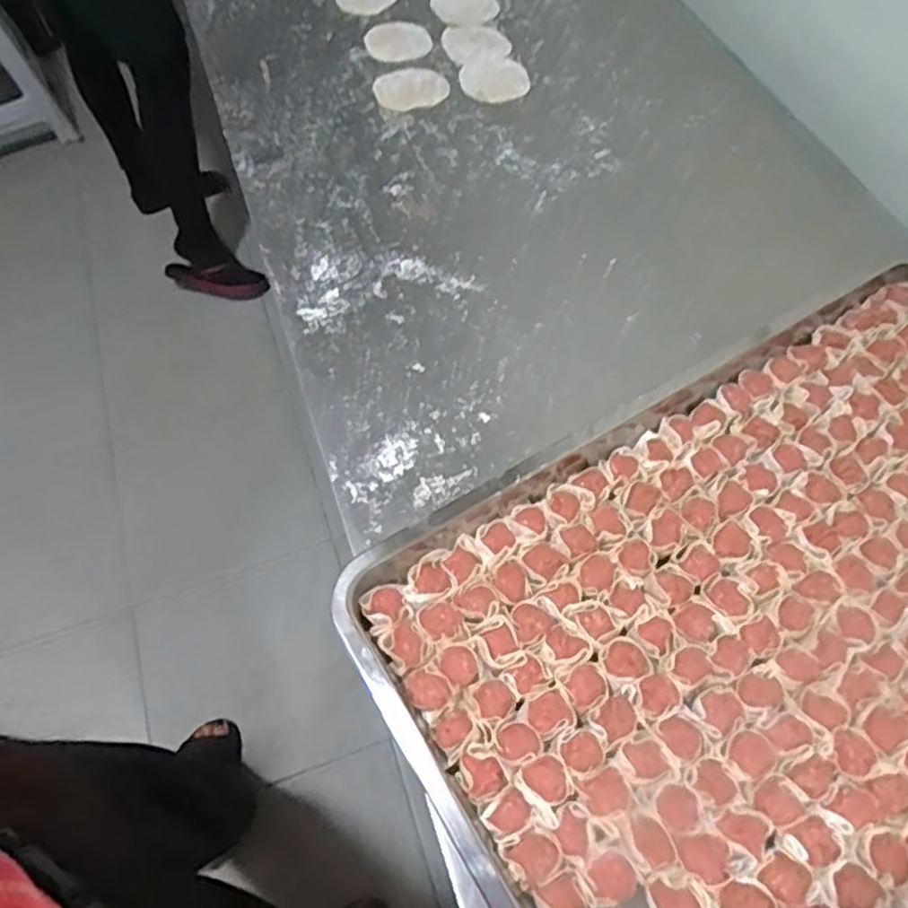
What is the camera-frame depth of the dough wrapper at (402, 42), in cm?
88.1
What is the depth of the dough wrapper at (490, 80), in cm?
84.0
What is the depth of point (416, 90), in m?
0.840
